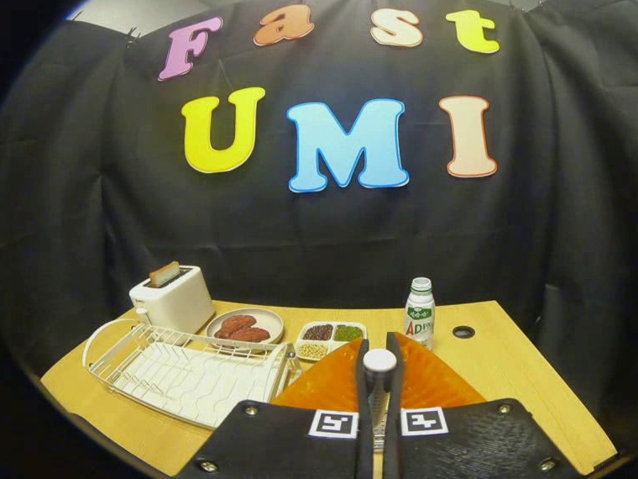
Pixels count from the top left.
**Question:** Which one's nearer, the orange plate at column 424, row 382 or the small white divided tray at column 324, row 336?
**Answer:** the orange plate

**Question:** What depth does the camera see the wooden table at column 508, row 370 at? Use cm.
**Answer:** about 37.8 centimetres

**Question:** The white toaster at column 174, row 301 — depth? Use cm.
**Answer:** about 56.4 centimetres

